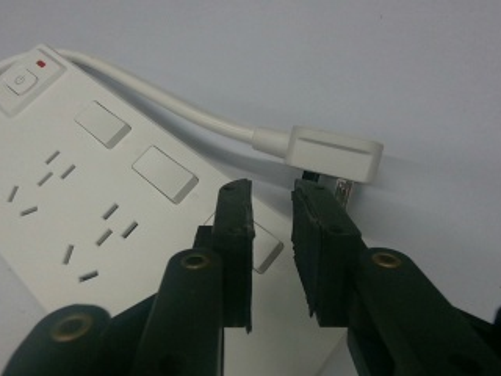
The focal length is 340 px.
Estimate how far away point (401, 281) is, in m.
0.06
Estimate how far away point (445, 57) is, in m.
0.17
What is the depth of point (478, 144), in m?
0.15
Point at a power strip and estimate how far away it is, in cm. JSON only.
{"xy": [82, 188], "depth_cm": 14.8}
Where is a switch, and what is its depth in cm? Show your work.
Location: (160, 169)
Opposite edges: (155, 185), (175, 161)
Apparent size = √((175 − 155)² + (185 − 161)²) = 31 px
True size ≈ 1.3 cm
Distance = focal length × true size / apparent size = 340 × 1.3 / 31 = 14.3 cm
